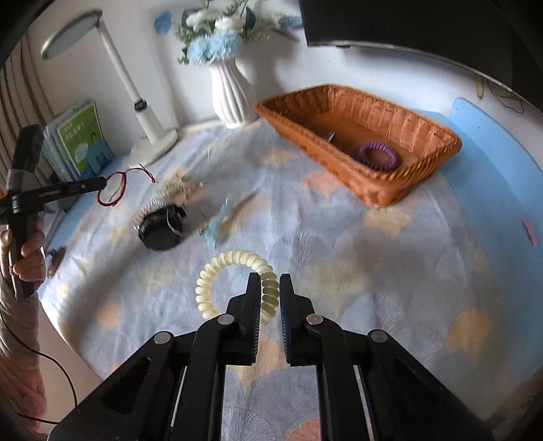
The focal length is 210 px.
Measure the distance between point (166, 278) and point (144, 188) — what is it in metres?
0.237

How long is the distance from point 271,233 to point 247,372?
0.138 meters

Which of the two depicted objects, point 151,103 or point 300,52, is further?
point 151,103

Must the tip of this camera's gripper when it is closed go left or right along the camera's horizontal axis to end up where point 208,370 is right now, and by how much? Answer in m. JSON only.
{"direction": "left", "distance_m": 0.021}

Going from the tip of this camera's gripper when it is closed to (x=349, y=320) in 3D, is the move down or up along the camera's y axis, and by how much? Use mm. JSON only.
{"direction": "down", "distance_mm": 38}

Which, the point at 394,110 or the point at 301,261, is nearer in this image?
the point at 301,261

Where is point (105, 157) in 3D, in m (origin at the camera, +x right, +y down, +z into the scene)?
(-0.643, -0.263, 0.583)

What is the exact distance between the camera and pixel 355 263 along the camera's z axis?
0.575 feet

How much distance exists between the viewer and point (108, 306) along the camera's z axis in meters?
0.195

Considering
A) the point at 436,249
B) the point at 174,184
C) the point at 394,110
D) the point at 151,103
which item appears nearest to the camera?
the point at 436,249

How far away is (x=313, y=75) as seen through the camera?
38.3 cm

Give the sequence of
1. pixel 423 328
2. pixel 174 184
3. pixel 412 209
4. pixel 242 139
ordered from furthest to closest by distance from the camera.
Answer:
pixel 242 139 → pixel 174 184 → pixel 412 209 → pixel 423 328

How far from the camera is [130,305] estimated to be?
192mm

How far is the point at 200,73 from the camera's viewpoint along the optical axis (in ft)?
1.310

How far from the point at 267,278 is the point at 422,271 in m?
0.143

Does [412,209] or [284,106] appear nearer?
[412,209]

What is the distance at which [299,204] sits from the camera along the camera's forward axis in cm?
23.6

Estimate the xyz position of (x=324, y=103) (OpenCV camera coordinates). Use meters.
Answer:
(0.104, -0.242, 0.352)

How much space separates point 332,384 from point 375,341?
2.8cm

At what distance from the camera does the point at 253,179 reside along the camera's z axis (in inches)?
11.26

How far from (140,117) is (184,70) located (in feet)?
0.540

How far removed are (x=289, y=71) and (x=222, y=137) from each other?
225 mm

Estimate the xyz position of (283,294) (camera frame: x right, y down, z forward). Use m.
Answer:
(0.006, 0.034, 0.099)

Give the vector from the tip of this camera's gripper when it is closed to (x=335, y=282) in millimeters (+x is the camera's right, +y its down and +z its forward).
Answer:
(53, 12, 39)

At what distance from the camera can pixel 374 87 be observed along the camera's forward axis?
36.9 cm

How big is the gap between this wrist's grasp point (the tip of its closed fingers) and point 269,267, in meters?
0.011

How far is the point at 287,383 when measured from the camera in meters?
0.123
